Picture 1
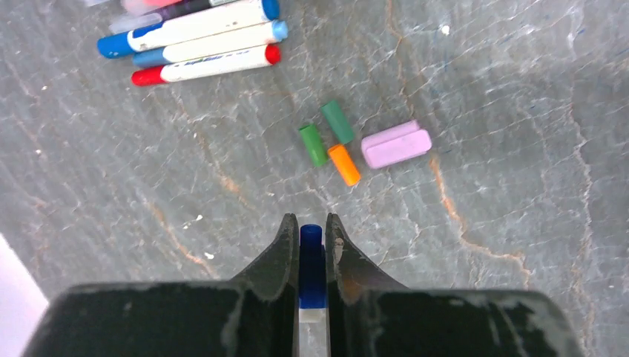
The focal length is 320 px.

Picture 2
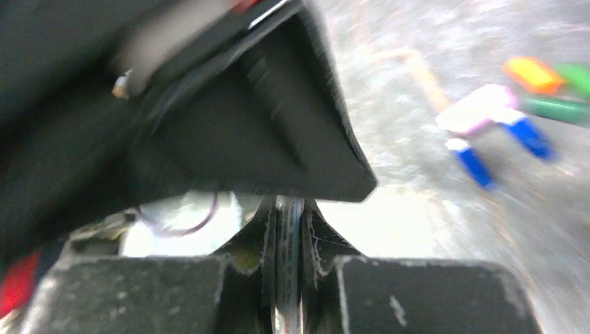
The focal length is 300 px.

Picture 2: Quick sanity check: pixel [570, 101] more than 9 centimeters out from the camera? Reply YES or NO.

YES

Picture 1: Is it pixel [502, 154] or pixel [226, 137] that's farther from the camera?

My answer is pixel [226, 137].

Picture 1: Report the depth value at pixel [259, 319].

It's roughly 3.9 centimeters from the lens.

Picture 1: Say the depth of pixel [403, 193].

Maybe 24.0 centimeters.

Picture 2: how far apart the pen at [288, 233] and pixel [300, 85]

Somewhere around 5.0 centimeters.

